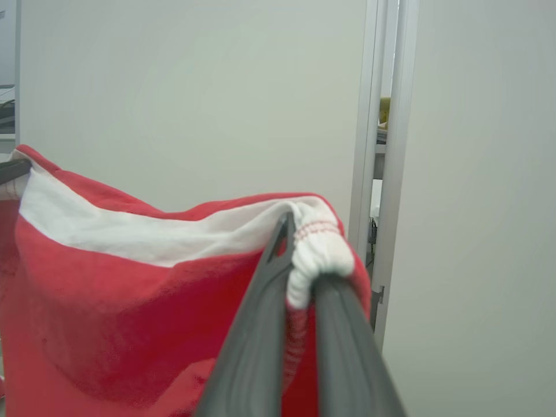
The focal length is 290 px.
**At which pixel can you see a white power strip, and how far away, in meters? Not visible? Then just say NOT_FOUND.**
NOT_FOUND

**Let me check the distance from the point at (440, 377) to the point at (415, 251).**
Approx. 0.237 meters

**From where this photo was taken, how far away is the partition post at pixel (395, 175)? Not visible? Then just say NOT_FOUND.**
Approx. 0.488 meters

